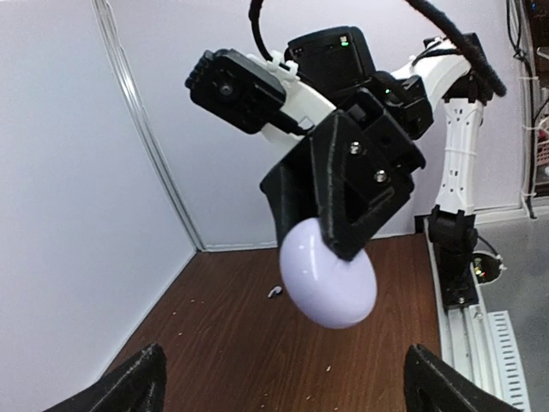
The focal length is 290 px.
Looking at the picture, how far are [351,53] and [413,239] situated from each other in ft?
1.782

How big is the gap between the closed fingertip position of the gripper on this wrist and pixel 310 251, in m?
0.042

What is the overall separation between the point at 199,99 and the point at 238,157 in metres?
0.628

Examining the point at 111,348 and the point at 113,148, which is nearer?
the point at 111,348

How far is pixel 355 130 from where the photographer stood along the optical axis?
0.477 ft

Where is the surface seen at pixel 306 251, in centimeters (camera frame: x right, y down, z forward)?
(0.9, 1.3, 10.4)

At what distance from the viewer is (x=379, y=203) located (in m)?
0.140

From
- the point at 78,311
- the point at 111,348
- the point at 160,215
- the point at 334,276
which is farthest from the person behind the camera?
the point at 160,215

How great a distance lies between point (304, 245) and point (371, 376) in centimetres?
39.3

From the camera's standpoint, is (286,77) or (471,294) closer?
(286,77)

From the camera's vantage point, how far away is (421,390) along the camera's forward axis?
0.255ft

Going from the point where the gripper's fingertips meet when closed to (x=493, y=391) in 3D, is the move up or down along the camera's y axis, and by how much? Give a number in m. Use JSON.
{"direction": "down", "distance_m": 0.195}

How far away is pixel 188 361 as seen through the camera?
0.522 m

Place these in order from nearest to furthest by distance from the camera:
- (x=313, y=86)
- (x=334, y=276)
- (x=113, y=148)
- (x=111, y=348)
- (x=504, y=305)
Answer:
1. (x=334, y=276)
2. (x=313, y=86)
3. (x=504, y=305)
4. (x=111, y=348)
5. (x=113, y=148)

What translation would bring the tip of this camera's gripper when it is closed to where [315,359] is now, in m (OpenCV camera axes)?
(0.056, 0.195, 0.360)

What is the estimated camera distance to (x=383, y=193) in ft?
0.497

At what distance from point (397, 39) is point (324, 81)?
0.444 meters

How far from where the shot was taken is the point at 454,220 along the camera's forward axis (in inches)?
16.68

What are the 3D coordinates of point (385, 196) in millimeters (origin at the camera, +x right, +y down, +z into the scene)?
(55, -10, 146)

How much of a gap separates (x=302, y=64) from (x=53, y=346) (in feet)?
2.352

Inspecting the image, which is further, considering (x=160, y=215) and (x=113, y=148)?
(x=160, y=215)

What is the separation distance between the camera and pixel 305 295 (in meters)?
0.100

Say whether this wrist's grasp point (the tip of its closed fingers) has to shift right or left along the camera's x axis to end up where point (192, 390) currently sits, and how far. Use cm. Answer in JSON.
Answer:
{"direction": "left", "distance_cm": 16.8}

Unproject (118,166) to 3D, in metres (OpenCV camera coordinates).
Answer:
(-0.461, -0.138, 0.720)

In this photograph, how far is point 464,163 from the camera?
0.398 metres

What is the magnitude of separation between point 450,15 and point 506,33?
0.134 meters

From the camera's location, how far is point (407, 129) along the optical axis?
24.1 centimetres
